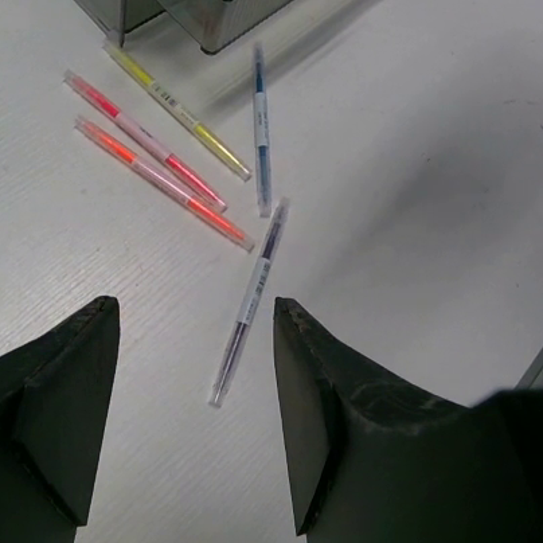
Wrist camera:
If you covered the left half of this photo with your hand, would most of the pink-red pen at pixel 81,86 still be visible?
no
Suppose an object were set at the exact midpoint of the blue pen at pixel 260,102 and the pink-red pen at pixel 81,86. Would it show up right of the blue pen at pixel 260,102 in the image?
no
